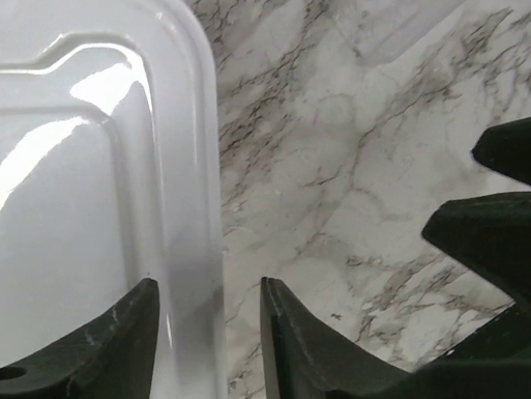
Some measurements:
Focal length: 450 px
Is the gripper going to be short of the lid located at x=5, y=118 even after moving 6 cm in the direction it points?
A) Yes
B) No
B)
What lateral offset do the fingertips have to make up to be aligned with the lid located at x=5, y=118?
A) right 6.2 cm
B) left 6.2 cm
B)
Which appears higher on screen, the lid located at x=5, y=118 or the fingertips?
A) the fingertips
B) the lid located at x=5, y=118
B)
